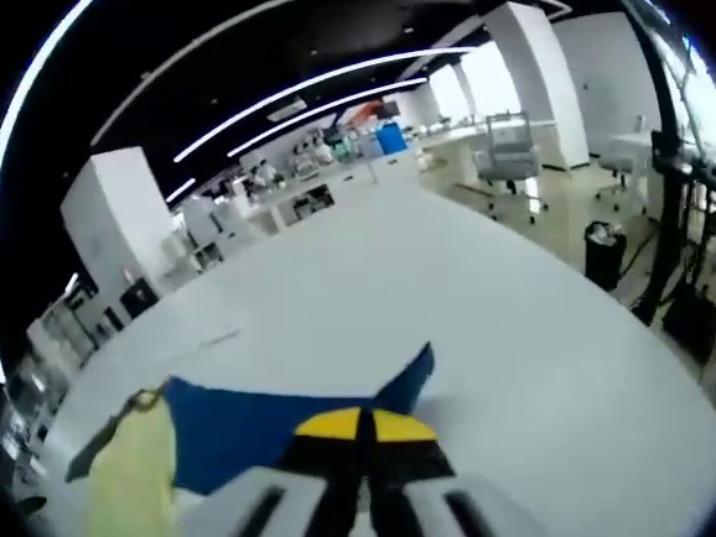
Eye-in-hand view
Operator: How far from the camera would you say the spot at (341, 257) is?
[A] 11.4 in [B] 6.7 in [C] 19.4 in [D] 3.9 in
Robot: C
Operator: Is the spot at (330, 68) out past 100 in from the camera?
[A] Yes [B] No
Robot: A
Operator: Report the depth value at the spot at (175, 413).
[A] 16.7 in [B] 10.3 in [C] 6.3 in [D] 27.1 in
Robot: B
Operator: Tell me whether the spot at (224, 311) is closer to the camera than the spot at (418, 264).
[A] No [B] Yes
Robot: A
